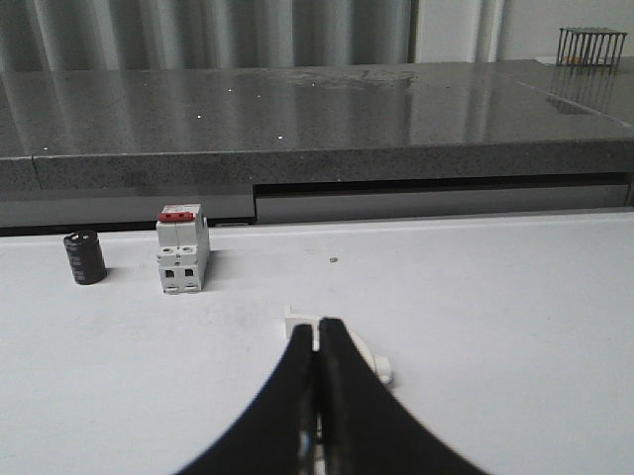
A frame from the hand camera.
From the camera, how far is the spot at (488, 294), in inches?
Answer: 18 in
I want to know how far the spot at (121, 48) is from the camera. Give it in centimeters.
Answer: 100 cm
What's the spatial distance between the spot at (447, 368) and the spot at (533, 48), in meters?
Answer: 0.96 m
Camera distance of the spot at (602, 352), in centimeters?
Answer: 39 cm
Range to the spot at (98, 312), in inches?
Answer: 17 in
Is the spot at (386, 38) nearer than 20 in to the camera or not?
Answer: Nope
